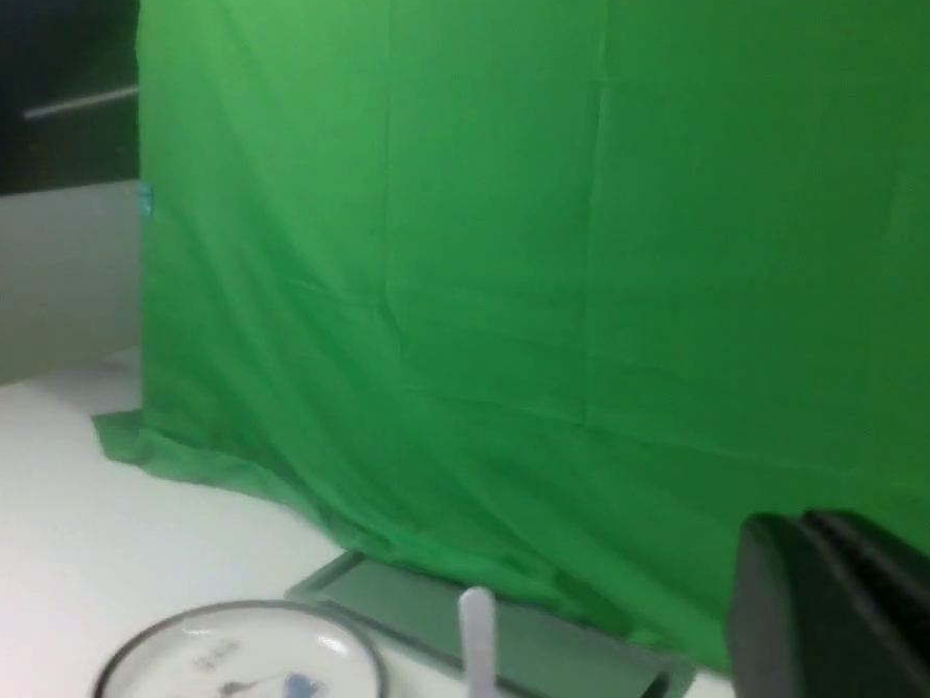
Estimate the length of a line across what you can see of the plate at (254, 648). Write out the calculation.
Actual size: about 17.2 cm
Edge pixels: (120, 649), (374, 649)
Size in the image = 374 - 120 = 254 px
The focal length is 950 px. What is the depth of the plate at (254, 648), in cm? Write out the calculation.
Distance = focal length * actual size / size in the image = 950 * 17.2 / 254 = 64.3 cm
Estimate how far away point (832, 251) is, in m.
0.60
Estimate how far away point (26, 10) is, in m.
1.01
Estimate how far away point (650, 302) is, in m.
0.67
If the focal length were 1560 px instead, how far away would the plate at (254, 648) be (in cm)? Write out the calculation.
Distance = focal length * actual size / size in the image = 1560 * 17.2 / 254 = 105.6 cm
